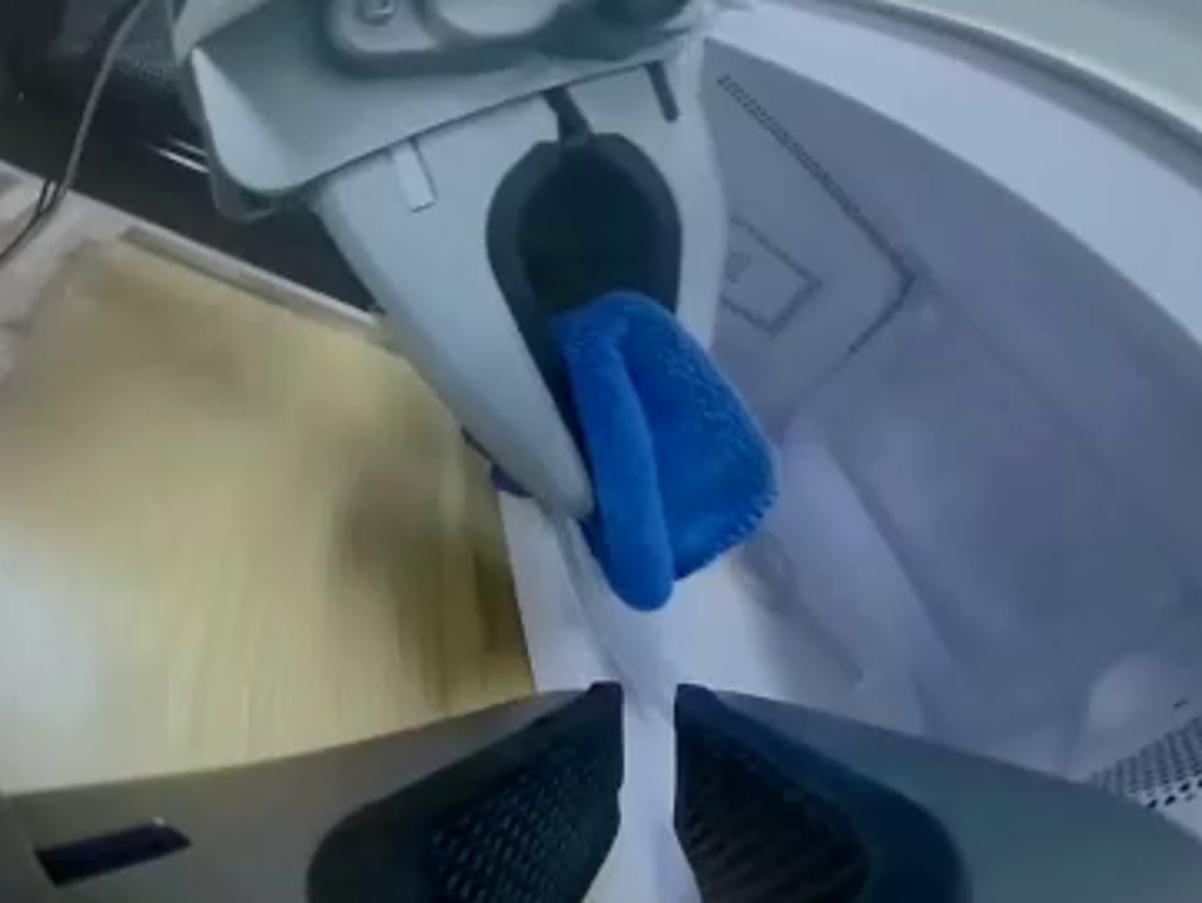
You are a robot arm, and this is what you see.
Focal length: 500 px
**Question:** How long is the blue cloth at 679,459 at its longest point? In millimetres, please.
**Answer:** Tip to tip, the blue cloth at 679,459 measures about 78mm.

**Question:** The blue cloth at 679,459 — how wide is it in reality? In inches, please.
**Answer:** Width-wise, the blue cloth at 679,459 comes in at 1.7in.

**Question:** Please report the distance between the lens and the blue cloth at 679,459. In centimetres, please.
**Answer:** From the viewpoint of this photo, the blue cloth at 679,459 is 13.6cm away.

